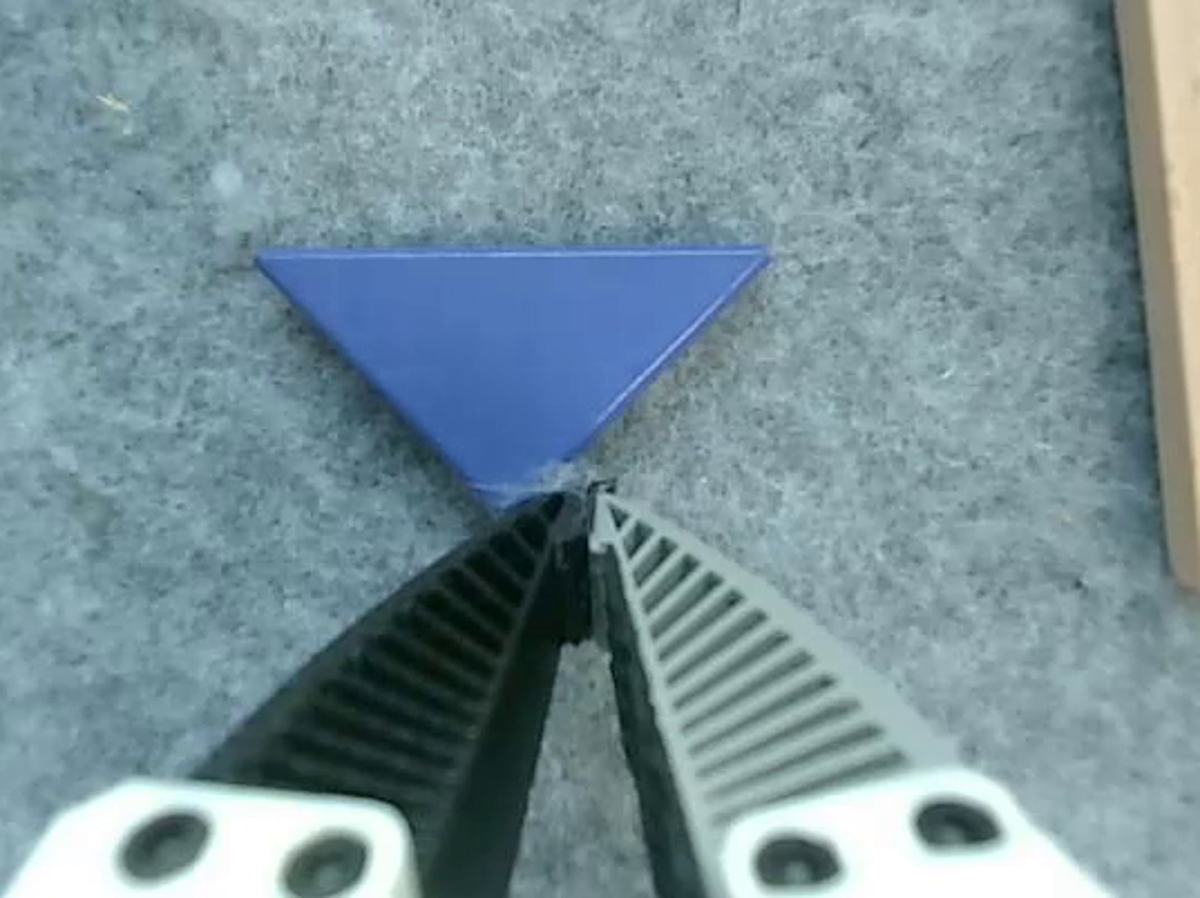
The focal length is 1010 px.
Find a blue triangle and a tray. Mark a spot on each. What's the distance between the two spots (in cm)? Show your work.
Blue triangle: at (515, 345), depth ≈ 12.1 cm
Tray: at (1183, 211), depth ≈ 11.6 cm
Offset in the image plane ≈ 7.8 cm
Depth offset = 12.1 - 11.6 = 0.5 cm
Distance = √(offset in the image plane² + depth offset²) = √(7.8² + 0.5²) = 7.8 cm
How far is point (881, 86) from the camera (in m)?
0.126
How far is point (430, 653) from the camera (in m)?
0.097
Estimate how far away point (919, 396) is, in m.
0.125
